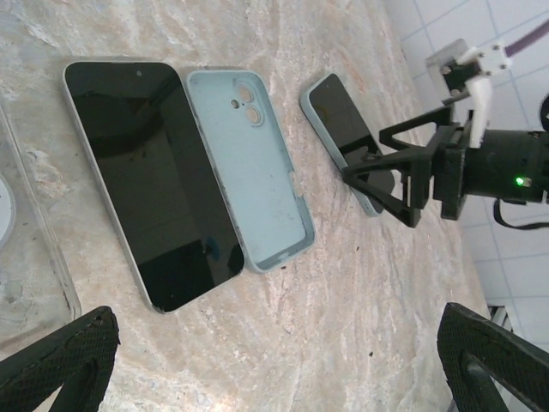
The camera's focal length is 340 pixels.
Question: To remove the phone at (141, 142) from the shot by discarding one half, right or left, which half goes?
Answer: left

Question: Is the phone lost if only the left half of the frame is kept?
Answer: no

